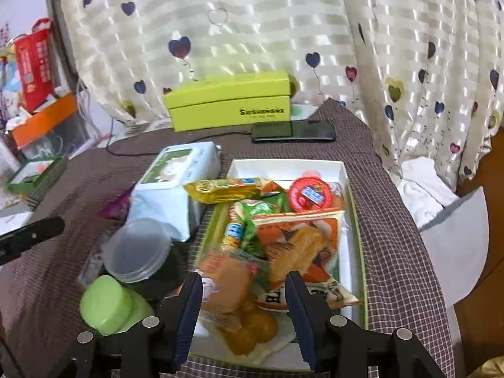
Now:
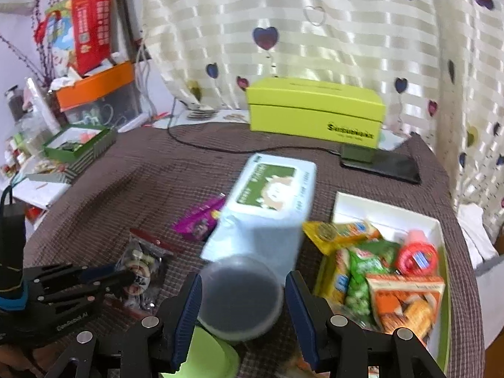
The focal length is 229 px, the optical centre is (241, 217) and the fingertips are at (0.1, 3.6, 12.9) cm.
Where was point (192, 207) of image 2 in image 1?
[114, 197]
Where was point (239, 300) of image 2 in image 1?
[134, 250]
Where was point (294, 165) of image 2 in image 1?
[193, 146]
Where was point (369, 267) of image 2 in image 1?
[257, 211]
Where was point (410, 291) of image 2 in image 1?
[295, 221]
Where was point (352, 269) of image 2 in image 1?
[247, 218]
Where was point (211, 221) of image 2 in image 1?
[128, 205]
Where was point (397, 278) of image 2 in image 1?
[285, 214]
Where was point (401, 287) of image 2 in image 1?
[286, 220]
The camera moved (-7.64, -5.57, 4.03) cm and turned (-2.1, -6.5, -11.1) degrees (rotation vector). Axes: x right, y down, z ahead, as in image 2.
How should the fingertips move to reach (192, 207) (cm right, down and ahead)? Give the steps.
Match in image 1: (114, 197)
Lens distortion: too large to triangulate
Estimated depth: about 32.1 cm
Right of the camera: about -7.0 cm
Down from the camera: about -1.5 cm
From the fingertips = (right, down, depth) - fingertips = (-7.0, -1.5, 32.1) - (0.1, 3.6, 12.9) = (-7.1, -5.1, 19.2) cm
Between the fingers? no
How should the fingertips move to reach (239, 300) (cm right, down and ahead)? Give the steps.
Match in image 1: (134, 250)
Lens distortion: too large to triangulate
Estimated depth: about 16.1 cm
Right of the camera: about -0.2 cm
Down from the camera: about 6.1 cm
From the fingertips = (right, down, depth) - fingertips = (-0.2, 6.1, 16.1) - (0.1, 3.6, 12.9) = (-0.3, 2.5, 3.2) cm
Between the fingers? no
